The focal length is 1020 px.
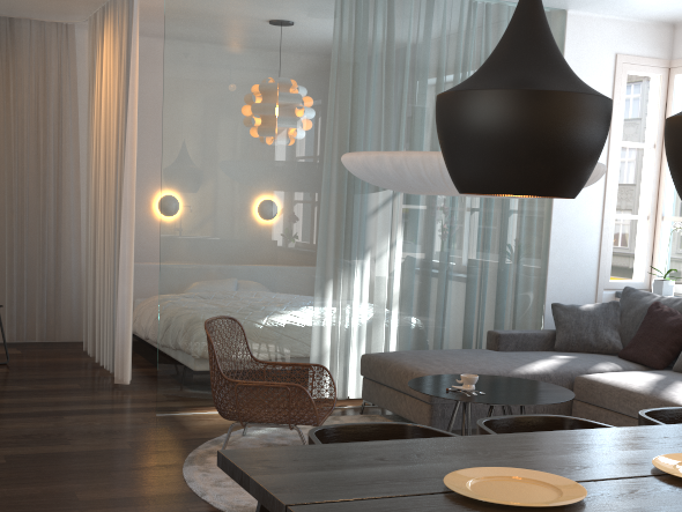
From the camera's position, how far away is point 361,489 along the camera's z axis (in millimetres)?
2483

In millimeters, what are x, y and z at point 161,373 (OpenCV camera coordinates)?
(-1128, 740, 6363)

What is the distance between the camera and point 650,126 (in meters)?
43.9

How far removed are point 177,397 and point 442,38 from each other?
295 centimetres

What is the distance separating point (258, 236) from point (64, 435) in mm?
1758

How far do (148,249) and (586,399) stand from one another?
4.90 m

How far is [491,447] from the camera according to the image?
299 centimetres

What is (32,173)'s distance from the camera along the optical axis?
8.87m

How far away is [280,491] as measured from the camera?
2.43 metres

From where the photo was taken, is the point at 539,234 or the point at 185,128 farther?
the point at 539,234

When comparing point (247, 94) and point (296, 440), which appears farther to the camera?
point (247, 94)

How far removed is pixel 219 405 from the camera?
220 inches

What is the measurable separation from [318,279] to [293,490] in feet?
14.2

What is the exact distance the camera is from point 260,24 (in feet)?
21.3

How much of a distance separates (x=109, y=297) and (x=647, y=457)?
210 inches

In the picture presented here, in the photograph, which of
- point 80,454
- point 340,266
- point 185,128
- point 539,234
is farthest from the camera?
point 539,234

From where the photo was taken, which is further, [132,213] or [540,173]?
[132,213]

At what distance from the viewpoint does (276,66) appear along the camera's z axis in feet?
21.5

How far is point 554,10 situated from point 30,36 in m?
4.33

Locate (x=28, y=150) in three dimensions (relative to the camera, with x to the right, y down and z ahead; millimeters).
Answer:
(-2657, -886, 8783)

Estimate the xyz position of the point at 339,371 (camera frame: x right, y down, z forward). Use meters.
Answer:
(-0.01, 0.78, 6.86)

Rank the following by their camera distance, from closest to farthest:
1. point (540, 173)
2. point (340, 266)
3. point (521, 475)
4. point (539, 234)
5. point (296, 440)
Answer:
1. point (540, 173)
2. point (521, 475)
3. point (296, 440)
4. point (340, 266)
5. point (539, 234)

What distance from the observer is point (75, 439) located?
5.63m
